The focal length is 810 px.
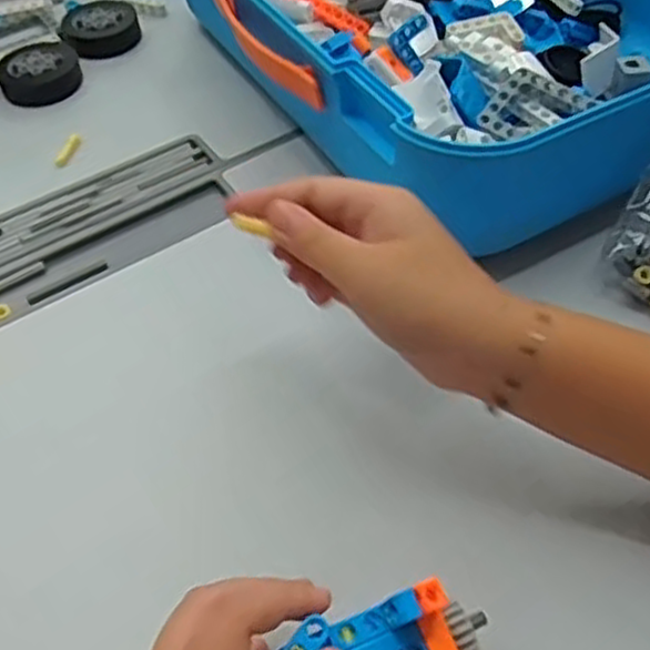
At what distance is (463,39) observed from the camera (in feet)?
1.758

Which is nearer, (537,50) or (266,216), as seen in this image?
(266,216)

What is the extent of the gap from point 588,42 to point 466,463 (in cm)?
34.5

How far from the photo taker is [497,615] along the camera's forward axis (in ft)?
1.158

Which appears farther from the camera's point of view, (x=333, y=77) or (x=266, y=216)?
(x=333, y=77)

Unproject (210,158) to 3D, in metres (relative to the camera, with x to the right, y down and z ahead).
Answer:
(-0.077, -0.113, 0.546)

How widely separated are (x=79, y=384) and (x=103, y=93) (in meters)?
0.257

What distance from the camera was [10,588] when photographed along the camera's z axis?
419 mm

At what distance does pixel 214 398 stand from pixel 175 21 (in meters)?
0.356

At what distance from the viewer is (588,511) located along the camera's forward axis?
15.05 inches

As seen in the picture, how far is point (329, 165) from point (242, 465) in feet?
0.684

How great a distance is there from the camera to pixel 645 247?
1.436 feet

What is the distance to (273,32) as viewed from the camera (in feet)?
1.594

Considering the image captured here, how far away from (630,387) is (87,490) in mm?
275

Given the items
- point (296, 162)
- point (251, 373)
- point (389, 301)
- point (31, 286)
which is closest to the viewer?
point (389, 301)

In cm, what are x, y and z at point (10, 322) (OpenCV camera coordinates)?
(-17.3, -0.2, 45.7)

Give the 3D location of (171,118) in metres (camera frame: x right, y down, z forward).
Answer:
(-0.108, -0.147, 0.574)

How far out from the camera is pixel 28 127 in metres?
0.579

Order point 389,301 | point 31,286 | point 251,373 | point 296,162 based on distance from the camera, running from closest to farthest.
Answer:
point 389,301 < point 251,373 < point 31,286 < point 296,162

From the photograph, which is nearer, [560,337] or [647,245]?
[560,337]

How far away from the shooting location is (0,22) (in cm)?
65.3

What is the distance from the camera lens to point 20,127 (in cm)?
57.8

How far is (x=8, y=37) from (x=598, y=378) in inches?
21.09
